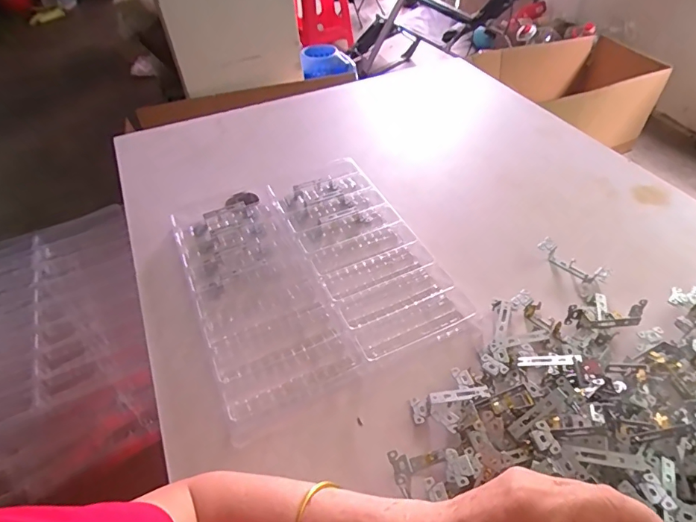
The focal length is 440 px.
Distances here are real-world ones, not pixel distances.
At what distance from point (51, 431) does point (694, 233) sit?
1.023 meters

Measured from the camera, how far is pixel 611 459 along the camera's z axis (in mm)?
404

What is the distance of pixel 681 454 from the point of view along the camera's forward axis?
0.443m

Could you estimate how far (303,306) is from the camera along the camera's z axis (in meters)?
0.636

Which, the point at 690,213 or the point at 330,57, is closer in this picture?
the point at 690,213

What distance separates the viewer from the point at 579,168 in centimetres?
84.4

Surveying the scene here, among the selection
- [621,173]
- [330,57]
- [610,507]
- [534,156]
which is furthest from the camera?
[330,57]

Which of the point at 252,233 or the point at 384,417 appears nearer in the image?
the point at 384,417

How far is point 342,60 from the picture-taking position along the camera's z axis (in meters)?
2.533

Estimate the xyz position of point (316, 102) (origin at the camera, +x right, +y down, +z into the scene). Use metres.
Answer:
(-0.075, -0.389, 1.094)

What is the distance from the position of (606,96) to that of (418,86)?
4.033 ft

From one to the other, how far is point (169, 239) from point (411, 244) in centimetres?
40.9

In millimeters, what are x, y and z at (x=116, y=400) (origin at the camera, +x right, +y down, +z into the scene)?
(-340, 206, 671)

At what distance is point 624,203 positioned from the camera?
2.477 feet

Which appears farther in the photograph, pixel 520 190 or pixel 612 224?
pixel 520 190

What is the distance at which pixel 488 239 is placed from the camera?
742 mm

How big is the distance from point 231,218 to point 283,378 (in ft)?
1.088

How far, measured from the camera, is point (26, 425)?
0.627 meters

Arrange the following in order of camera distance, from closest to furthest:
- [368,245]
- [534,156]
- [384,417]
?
[384,417] < [368,245] < [534,156]

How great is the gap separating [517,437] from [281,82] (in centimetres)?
209.5

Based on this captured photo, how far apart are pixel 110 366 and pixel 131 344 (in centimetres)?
4.5

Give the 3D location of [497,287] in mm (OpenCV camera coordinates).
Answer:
(225, 40, 652)

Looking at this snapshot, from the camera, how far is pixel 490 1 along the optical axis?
87.31 inches
